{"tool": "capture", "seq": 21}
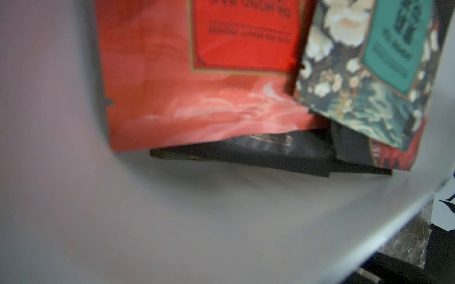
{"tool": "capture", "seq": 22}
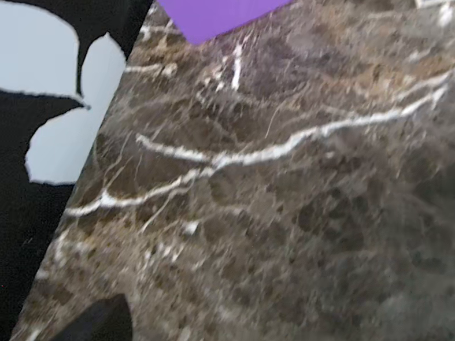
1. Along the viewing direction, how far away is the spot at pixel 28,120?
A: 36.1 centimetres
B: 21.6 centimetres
A: 36.1 centimetres
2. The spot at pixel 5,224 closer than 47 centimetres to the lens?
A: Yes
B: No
A: Yes
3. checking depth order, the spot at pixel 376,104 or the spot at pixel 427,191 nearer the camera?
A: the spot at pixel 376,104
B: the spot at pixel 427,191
B: the spot at pixel 427,191
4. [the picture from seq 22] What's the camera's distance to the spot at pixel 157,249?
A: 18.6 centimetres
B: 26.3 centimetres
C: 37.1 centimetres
B: 26.3 centimetres
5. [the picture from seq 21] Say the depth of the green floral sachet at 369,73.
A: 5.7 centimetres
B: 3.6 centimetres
A: 5.7 centimetres
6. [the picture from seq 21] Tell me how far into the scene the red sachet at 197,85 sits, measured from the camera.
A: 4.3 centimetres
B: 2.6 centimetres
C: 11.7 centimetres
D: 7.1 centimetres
A: 4.3 centimetres
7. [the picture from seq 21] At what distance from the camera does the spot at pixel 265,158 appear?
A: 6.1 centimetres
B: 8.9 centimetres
A: 6.1 centimetres
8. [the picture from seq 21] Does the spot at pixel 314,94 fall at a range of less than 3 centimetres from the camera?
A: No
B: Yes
A: No
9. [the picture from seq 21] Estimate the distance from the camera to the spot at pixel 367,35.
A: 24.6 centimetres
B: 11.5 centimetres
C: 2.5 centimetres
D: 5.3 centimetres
D: 5.3 centimetres
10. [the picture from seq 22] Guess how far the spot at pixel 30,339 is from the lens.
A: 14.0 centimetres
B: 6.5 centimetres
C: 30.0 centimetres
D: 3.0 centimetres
C: 30.0 centimetres
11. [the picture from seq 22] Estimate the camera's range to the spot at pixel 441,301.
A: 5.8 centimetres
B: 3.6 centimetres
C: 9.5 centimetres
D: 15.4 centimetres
D: 15.4 centimetres
